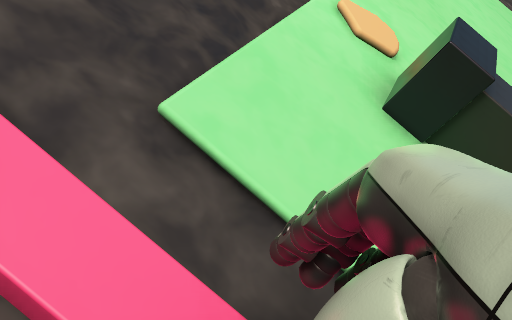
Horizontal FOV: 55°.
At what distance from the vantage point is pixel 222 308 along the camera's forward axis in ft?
0.73

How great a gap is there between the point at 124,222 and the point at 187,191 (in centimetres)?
6.1

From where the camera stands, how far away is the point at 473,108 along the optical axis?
42.5 centimetres

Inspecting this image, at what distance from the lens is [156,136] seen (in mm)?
294

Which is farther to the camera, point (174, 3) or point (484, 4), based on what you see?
point (484, 4)

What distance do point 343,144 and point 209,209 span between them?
0.471 ft

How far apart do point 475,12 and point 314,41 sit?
1.923 ft

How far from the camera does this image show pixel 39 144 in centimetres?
24.7

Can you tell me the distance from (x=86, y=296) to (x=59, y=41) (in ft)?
0.57

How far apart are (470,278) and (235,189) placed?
0.23 m

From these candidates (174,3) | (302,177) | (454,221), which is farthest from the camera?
(174,3)

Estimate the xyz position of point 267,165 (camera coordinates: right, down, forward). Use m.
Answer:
(0.007, 0.004, 0.316)

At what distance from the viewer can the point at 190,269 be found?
0.25 m

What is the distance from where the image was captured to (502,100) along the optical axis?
16.75 inches

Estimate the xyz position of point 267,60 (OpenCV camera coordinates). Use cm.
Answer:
(0.9, -8.1, 39.8)

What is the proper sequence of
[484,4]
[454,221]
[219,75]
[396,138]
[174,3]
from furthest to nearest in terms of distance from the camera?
[484,4] → [396,138] → [174,3] → [219,75] → [454,221]

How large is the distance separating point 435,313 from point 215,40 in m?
0.34

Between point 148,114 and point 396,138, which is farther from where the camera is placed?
point 396,138

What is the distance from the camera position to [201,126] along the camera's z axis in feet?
1.00

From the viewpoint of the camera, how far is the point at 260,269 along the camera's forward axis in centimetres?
27.3

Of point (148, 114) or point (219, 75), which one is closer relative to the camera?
point (148, 114)

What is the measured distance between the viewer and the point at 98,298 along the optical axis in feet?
0.64

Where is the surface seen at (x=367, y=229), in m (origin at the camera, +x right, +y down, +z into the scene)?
(0.027, 0.017, 0.121)
